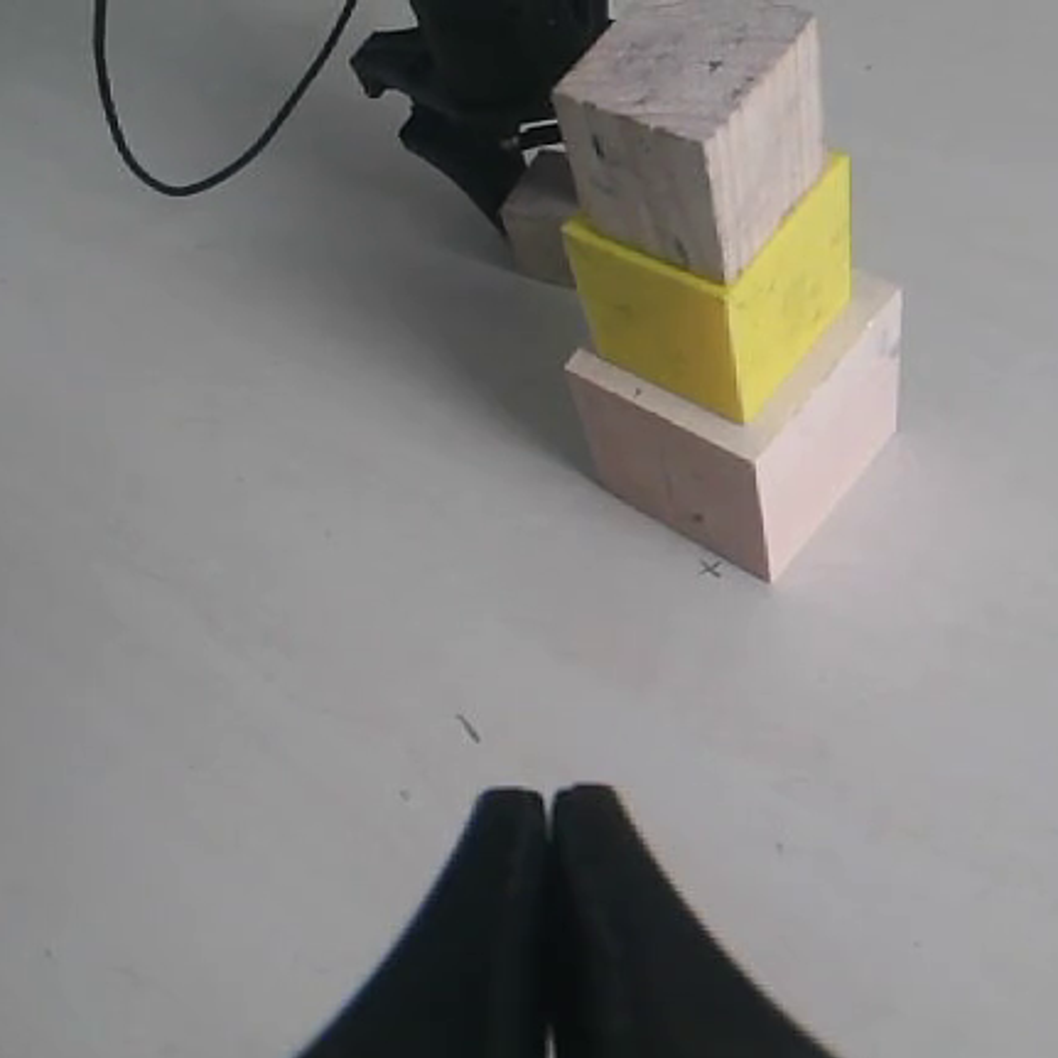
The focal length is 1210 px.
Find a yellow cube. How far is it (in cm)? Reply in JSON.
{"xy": [720, 344], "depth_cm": 35.4}
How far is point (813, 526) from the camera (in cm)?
44.8
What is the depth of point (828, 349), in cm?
38.8
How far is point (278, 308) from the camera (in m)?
0.58
